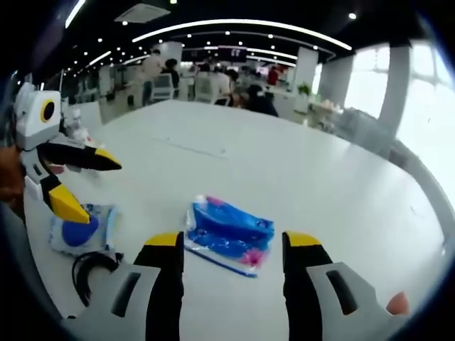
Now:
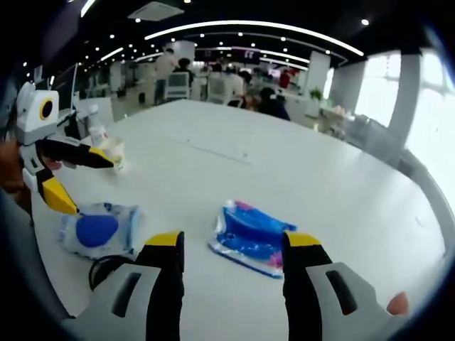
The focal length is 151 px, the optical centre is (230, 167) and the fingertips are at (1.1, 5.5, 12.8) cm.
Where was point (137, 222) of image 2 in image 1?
[114, 220]
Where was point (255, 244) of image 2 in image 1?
[226, 241]
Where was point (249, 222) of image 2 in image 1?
[219, 218]
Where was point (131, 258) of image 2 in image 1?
[106, 254]
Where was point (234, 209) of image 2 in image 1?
[206, 205]
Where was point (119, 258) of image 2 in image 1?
[96, 255]
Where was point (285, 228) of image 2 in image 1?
[260, 224]
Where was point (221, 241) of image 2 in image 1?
[192, 237]
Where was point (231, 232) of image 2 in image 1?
[202, 229]
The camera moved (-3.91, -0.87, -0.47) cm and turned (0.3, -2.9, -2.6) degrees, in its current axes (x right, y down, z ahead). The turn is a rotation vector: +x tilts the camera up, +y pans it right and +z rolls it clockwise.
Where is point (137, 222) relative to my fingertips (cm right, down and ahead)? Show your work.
Match in image 1: (114, 220)
Lens distortion: too large to triangulate
Estimated depth ≈ 22.5 cm
Right of the camera ≈ -16.9 cm
Down from the camera ≈ 10.1 cm
Offset = (right, down, depth) - fingertips = (-16.9, 10.1, 22.5) - (1.1, 5.5, 12.8) = (-18.0, 4.6, 9.7) cm
If I closed now, would that point be between the fingertips? no
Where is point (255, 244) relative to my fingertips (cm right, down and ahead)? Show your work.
Match in image 1: (226, 241)
Lens distortion: too large to triangulate
Estimated depth ≈ 21.7 cm
Right of the camera ≈ 4.0 cm
Down from the camera ≈ 12.4 cm
Offset = (right, down, depth) - fingertips = (4.0, 12.4, 21.7) - (1.1, 5.5, 12.8) = (2.9, 6.9, 8.9) cm
If I closed now, would that point be between the fingertips? no
